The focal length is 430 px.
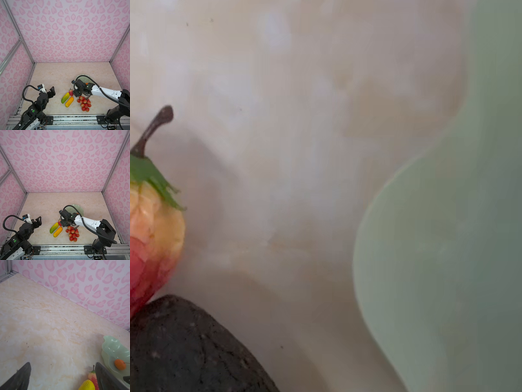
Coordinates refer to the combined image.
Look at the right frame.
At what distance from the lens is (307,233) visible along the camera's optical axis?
0.597 feet

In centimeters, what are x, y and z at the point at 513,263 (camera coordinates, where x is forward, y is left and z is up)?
(20.1, -6.8, -2.5)

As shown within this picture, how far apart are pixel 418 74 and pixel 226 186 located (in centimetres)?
8.9

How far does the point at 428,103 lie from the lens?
200 millimetres

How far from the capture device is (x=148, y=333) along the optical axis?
12.7 cm

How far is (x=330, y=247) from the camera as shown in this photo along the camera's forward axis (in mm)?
184

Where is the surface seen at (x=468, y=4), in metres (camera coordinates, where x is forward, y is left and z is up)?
(0.207, -0.053, 0.072)

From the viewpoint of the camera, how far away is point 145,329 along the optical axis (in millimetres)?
128

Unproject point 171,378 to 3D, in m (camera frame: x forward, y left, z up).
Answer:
(0.123, 0.046, -0.052)

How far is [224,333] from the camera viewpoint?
0.142 meters

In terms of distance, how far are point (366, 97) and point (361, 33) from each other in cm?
2.5

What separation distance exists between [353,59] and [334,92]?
15 millimetres

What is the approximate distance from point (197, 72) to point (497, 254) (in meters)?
0.136

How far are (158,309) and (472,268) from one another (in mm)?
124

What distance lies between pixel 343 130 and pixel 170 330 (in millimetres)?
103

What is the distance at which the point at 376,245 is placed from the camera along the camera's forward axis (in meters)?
0.133

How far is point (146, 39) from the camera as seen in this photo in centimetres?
16.6

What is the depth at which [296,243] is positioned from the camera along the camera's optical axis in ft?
0.592
